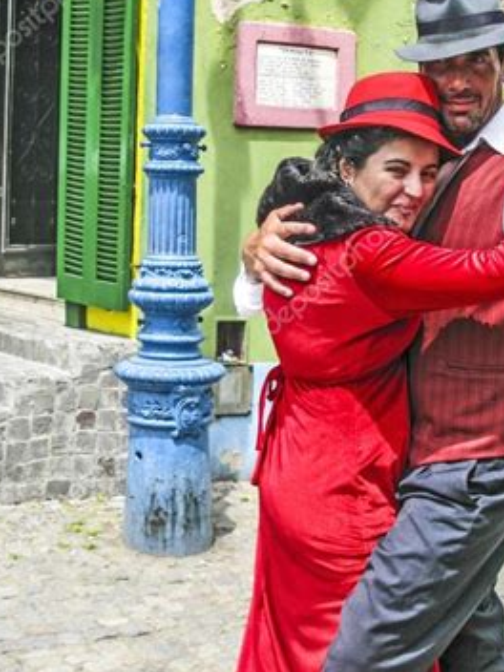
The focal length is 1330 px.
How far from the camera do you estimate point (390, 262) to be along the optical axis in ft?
8.55

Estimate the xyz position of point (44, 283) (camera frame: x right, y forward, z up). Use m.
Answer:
(-1.40, 8.96, 0.35)

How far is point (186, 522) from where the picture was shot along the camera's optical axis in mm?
5879

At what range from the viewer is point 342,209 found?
2733 millimetres

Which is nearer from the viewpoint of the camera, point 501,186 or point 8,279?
point 501,186

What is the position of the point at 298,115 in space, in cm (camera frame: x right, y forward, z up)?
(26, 731, 122)

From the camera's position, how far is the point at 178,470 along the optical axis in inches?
232

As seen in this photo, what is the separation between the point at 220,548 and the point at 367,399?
332 centimetres

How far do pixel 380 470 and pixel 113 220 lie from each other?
4.61 metres

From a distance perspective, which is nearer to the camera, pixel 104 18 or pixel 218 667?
pixel 218 667

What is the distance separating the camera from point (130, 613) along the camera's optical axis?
5.07 m

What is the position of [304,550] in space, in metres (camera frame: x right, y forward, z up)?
(0.11, 2.83, -0.46)

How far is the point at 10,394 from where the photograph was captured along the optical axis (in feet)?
22.2

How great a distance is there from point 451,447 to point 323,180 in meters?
0.62

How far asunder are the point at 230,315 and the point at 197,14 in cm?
162

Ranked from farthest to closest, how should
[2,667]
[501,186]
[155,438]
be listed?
[155,438] > [2,667] > [501,186]

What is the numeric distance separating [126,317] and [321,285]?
4524mm

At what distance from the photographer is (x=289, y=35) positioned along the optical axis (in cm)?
720

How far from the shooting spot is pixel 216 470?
720 centimetres

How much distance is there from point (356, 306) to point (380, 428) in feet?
0.92

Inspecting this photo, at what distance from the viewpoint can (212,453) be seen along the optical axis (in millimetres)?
7171

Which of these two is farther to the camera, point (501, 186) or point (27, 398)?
point (27, 398)

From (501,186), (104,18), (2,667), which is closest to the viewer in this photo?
(501,186)
